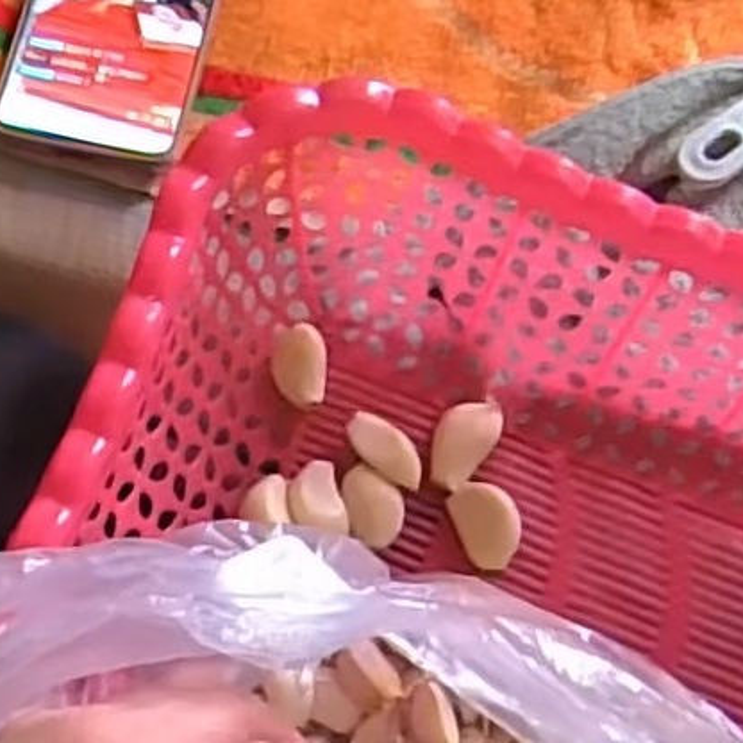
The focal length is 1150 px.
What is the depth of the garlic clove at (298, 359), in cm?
41.7
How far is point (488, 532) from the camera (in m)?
0.397
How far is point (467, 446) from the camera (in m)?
0.412
